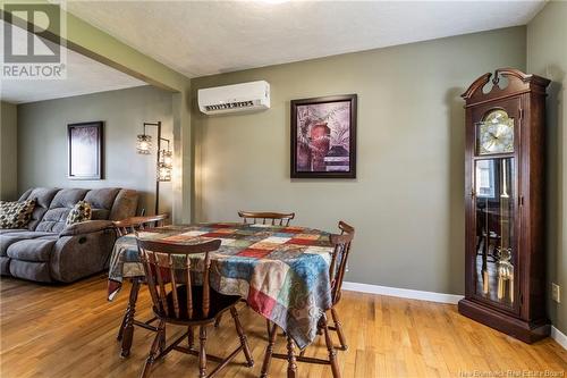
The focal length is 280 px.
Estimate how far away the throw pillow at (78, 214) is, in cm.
334.0
